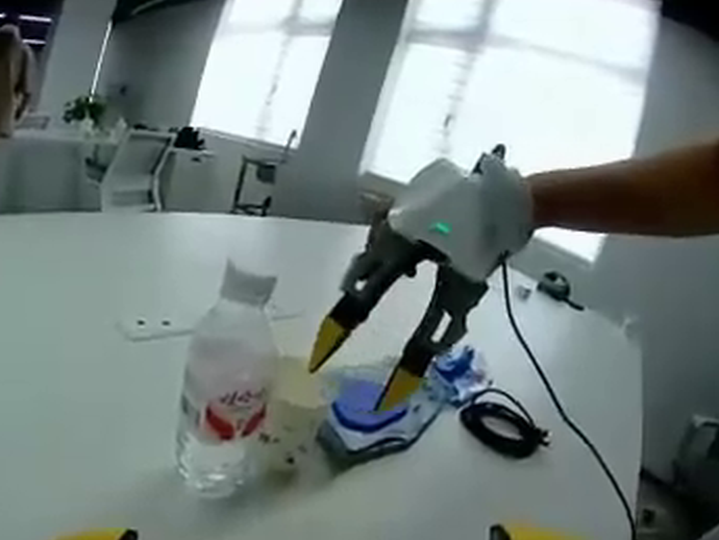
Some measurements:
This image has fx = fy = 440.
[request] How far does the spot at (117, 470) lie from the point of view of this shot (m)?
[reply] 0.272 m
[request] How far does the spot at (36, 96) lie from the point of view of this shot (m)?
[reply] 4.186 m
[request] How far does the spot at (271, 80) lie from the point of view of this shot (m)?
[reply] 3.798 m
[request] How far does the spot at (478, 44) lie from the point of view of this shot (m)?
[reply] 2.669 m
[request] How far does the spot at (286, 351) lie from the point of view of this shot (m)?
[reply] 0.555 m
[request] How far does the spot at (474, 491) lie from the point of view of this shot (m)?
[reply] 0.389 m
